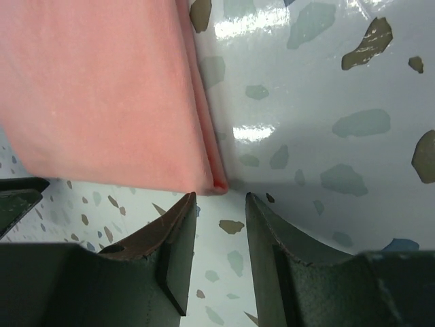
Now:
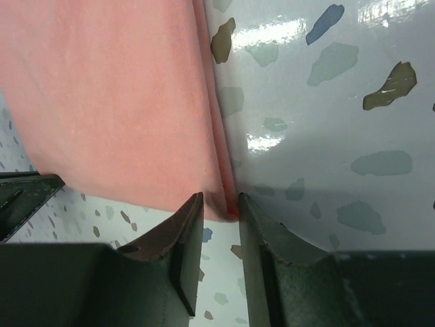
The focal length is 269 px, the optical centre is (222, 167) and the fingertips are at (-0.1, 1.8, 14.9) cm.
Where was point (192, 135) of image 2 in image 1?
[174, 109]
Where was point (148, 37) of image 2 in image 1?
[126, 8]
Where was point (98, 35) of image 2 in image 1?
[75, 9]
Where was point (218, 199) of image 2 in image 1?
[204, 172]
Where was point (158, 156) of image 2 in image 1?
[142, 132]
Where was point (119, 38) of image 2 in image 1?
[96, 10]
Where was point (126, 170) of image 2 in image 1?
[111, 151]
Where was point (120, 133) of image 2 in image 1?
[103, 111]
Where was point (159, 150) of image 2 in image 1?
[143, 128]
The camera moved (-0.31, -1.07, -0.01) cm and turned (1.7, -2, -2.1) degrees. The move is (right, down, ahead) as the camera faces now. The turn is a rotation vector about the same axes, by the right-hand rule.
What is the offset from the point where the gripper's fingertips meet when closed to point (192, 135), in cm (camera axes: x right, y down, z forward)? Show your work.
Match in image 1: (174, 109)
Lens distortion: small
With the camera's turn undone = (174, 109) rotated by (-1.7, 2, 2.1) degrees = (186, 116)
Shift in y = 116 - 135 = -19 px
Pixels from centre = 116 - 167 = -51 px
Depth = (focal length * move down - pixels from centre * move ahead) / shift = (269 * (-1.07) - (-51) * (-0.01)) / (-19) = (-287.83 - 0.51) / (-19) = -288.34 / (-19) = 15.2 cm
Right of the camera = (x - centre x) * depth / focal length = (192 - 222) * 15.2 / 269 = -1.7 cm
Down from the camera = (y - centre y) * depth / focal length = (135 - 167) * 15.2 / 269 = -1.8 cm
From the fingertips = (right, down, depth) - fingertips = (-1.7, -1.8, 15.2) - (-0.1, 1.8, 14.9) = (-1.6, -3.6, 0.3) cm
Between the fingers? no
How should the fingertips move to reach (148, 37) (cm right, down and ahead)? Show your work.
Match in image 1: (126, 8)
Lens distortion: small, but the point shifts too little to triangulate reliably
Depth ≈ 13.9 cm
Right of the camera = (x - centre x) * depth / focal length = (148 - 222) * 13.9 / 269 = -3.8 cm
Down from the camera = (y - centre y) * depth / focal length = (37 - 167) * 13.9 / 269 = -6.7 cm
From the fingertips = (right, down, depth) - fingertips = (-3.8, -6.7, 13.9) - (-0.1, 1.8, 14.9) = (-3.7, -8.5, -1.0) cm
Between the fingers? no
